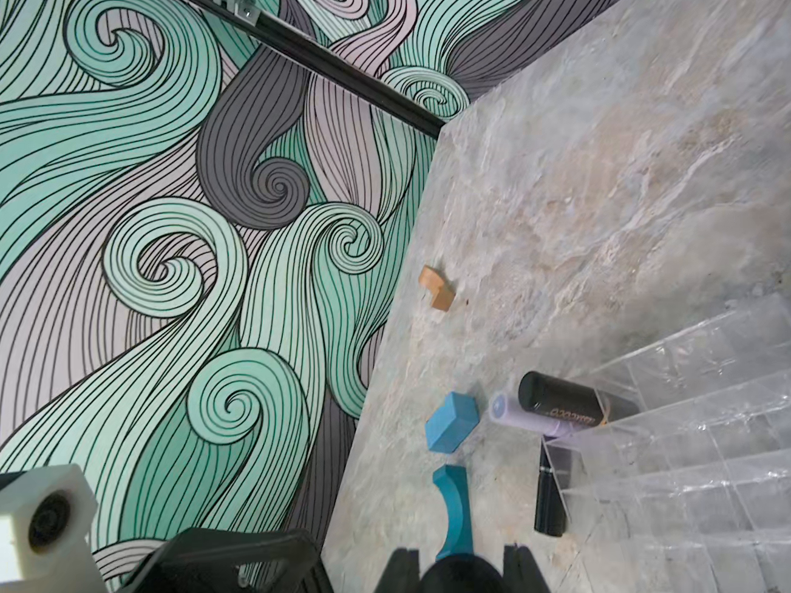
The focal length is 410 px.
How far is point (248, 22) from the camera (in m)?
0.64
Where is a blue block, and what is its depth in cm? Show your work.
Pixel: (451, 423)
Edges: (430, 450), (471, 397)
Size in pixels = sqrt((471 - 430)^2 + (450 - 397)^2) = 67 px
Actual size: about 6.7 cm
Depth = focal length * actual size / size in pixels = 410 * 6.7 / 67 = 41.0 cm
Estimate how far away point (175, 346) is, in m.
0.56
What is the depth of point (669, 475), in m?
0.23
